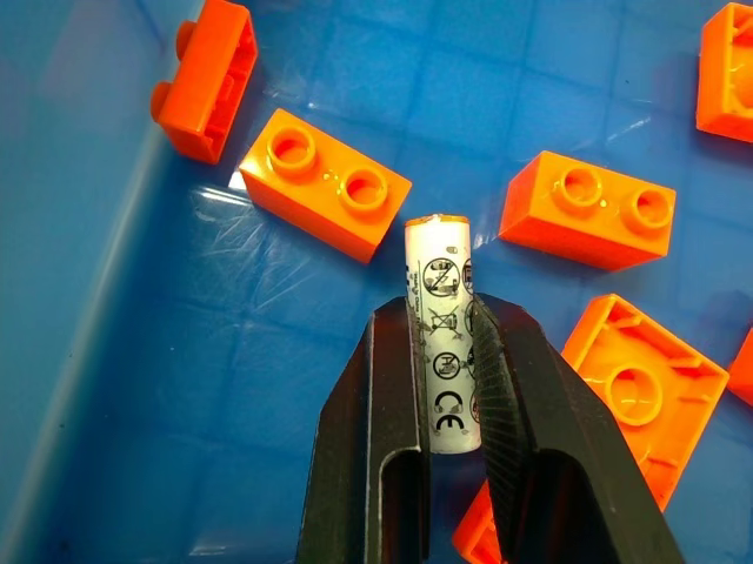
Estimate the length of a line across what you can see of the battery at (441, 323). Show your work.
Physical span: about 4.9 cm
Edge pixels: (436, 215), (448, 454)
Span in the image = sqrt((448 - 436)^2 + (454 - 215)^2) = 239 px
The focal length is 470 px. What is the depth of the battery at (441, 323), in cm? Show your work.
Depth = focal length * physical span / span in the image = 470 * 4.9 / 239 = 9.6 cm
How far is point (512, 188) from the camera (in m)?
0.120
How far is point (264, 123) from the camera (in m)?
0.117
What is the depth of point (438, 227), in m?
0.097
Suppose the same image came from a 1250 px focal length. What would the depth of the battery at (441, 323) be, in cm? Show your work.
Depth = focal length * physical span / span in the image = 1250 * 4.9 / 239 = 25.6 cm
